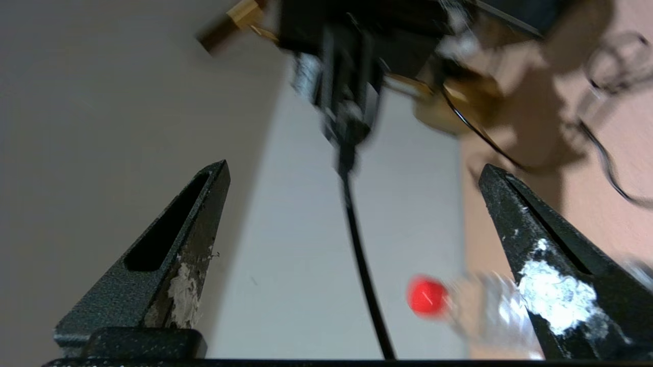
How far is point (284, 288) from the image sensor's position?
45.5cm

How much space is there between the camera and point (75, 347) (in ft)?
0.199

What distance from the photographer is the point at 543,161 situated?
481 millimetres

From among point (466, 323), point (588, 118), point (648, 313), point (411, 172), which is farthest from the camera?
point (411, 172)

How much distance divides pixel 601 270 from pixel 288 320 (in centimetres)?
41.3

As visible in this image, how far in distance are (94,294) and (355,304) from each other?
1.457 feet

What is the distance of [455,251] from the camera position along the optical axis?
57.3 cm

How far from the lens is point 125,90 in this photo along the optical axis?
48.7cm

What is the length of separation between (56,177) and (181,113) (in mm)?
180

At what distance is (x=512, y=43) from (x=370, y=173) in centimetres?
36.7

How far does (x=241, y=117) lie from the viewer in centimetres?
53.5

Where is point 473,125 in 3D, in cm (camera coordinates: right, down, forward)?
(27.6, -11.9, 61.6)

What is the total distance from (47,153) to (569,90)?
714mm

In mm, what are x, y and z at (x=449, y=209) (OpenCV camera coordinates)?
(225, 37, 604)

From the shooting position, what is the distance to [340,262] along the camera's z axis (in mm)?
496

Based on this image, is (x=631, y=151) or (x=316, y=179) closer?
(x=631, y=151)

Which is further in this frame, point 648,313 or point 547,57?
point 547,57

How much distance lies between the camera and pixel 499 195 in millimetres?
109

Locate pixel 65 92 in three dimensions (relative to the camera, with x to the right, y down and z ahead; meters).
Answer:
(-0.366, -0.136, 0.458)

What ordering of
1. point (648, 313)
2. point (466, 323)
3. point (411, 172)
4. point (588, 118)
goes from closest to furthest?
point (648, 313) → point (466, 323) → point (588, 118) → point (411, 172)

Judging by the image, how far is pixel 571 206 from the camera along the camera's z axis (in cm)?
42.2

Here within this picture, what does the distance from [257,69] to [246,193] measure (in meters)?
0.239

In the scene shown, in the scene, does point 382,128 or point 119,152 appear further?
point 382,128
